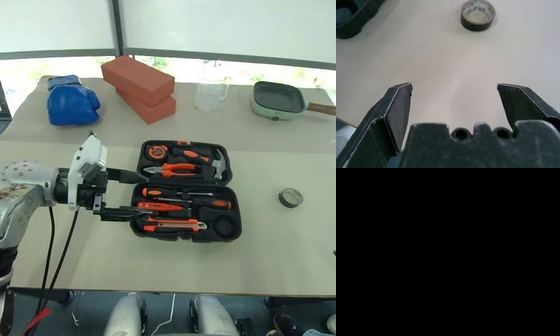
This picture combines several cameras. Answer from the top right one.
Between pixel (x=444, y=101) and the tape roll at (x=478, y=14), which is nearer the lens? pixel (x=444, y=101)
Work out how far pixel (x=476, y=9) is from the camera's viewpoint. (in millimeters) 242
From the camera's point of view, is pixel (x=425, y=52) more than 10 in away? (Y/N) N
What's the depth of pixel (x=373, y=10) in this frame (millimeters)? 230
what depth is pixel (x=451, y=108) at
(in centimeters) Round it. 18
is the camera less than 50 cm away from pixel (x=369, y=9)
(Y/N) Y
